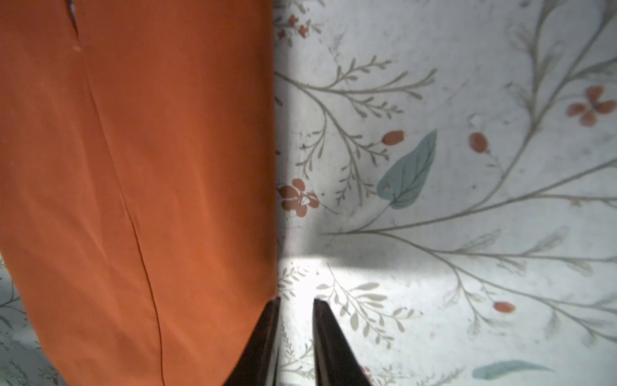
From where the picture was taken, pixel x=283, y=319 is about 13.0 centimetres away.
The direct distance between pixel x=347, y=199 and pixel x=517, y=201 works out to 6.7 centimetres.
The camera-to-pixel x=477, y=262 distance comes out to 9.7 centimetres.
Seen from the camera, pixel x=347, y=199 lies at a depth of 10.3 centimetres.
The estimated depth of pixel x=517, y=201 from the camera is 8.7 centimetres.
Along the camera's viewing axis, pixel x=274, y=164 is 10.5 centimetres out.
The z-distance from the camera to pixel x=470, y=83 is 8.1 centimetres.
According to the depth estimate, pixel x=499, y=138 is 8.3 centimetres from the camera.
